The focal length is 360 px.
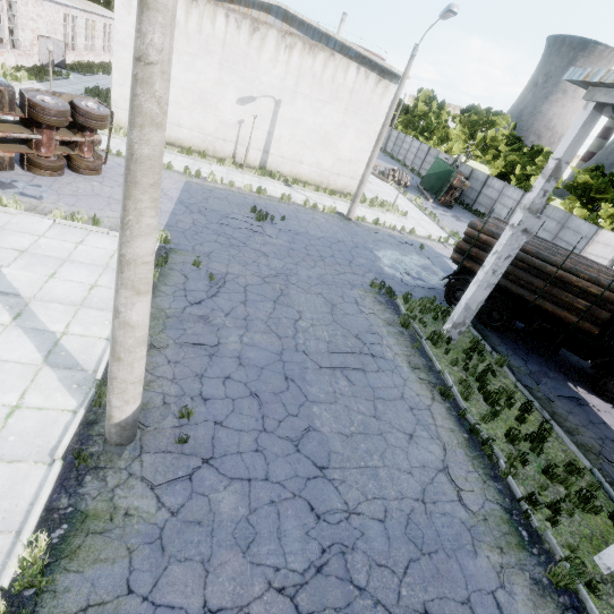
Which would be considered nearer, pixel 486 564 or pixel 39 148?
pixel 486 564

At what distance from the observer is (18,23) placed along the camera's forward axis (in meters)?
27.0

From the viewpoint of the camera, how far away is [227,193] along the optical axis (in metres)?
18.7

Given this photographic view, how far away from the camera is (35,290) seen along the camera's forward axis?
336 inches

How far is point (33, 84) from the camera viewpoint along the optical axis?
24884 millimetres

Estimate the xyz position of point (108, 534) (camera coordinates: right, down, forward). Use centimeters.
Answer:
(-281, 319, 514)

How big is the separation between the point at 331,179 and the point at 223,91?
8790 millimetres

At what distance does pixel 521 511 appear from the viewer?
7.81m

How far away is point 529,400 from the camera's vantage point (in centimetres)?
1141

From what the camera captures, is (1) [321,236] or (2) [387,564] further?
(1) [321,236]

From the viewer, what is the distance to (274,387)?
845 cm

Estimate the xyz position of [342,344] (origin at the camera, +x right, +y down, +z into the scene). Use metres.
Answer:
(1.04, 1.09, 10.68)

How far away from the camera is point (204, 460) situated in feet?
21.2

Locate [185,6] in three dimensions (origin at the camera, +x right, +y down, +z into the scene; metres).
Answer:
(-6.54, -16.17, 19.04)

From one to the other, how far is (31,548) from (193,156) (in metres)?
22.1

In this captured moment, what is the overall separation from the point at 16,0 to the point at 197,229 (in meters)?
28.8

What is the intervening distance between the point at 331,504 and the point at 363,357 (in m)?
4.65

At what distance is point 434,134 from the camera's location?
53.8 m

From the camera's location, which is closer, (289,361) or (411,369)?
(289,361)

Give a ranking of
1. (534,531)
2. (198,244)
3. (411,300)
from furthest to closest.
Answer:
(411,300) > (198,244) > (534,531)

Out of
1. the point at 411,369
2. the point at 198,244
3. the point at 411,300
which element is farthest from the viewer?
the point at 411,300

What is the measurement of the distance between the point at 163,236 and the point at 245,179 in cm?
1106

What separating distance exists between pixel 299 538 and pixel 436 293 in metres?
12.7
